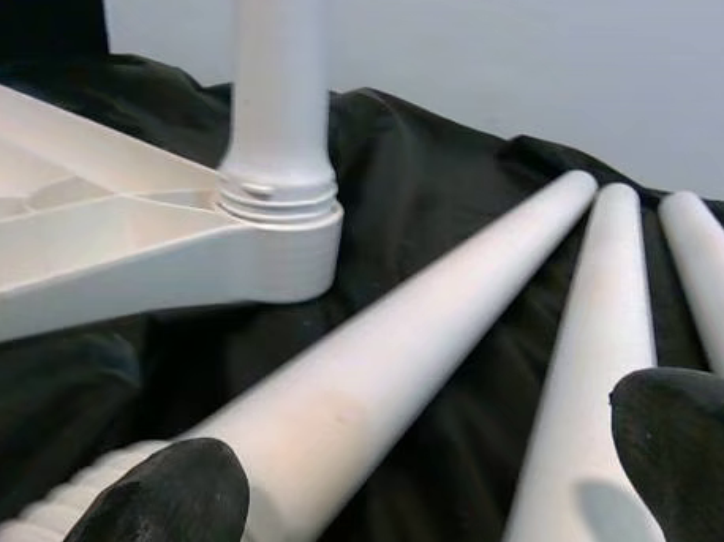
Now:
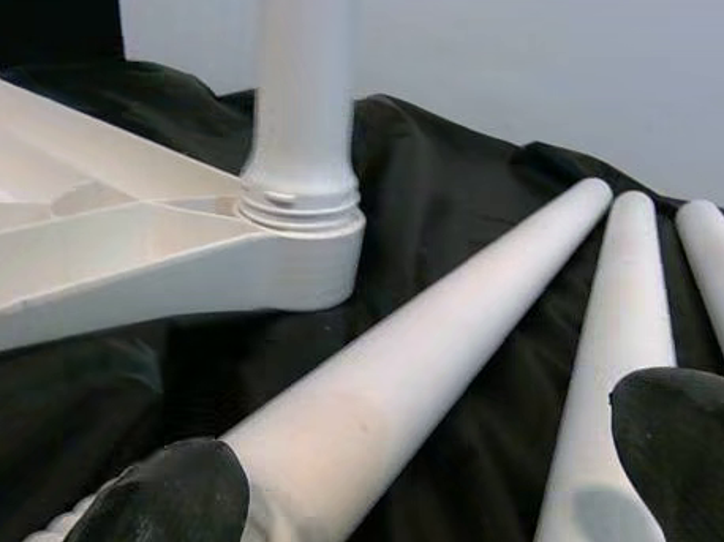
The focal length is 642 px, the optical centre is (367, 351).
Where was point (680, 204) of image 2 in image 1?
[663, 195]
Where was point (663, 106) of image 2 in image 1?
[646, 98]
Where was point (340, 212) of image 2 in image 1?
[318, 204]
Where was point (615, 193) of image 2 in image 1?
[600, 185]
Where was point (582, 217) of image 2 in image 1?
[567, 209]
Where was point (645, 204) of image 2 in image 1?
[629, 196]
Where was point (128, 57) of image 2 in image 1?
[112, 51]
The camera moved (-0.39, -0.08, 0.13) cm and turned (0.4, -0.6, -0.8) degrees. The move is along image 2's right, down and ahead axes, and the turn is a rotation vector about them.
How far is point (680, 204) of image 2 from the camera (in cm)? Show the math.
Match in image 1: (663, 195)
Lens distortion: small
Corrected for the turn = (663, 195) rotated by (-0.4, 0.6, 0.8) degrees = (673, 203)
Shift in x = 673 − 680 = -7 px, too small to triangulate
Depth by eye ≈ 38.2 cm
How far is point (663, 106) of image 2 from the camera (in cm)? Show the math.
Match in image 1: (646, 98)
Lens distortion: small
Corrected for the turn = (646, 98) rotated by (-0.4, 0.6, 0.8) degrees = (657, 106)
Shift in x = 657 − 663 = -6 px, too small to triangulate
Depth by eye ≈ 48.4 cm
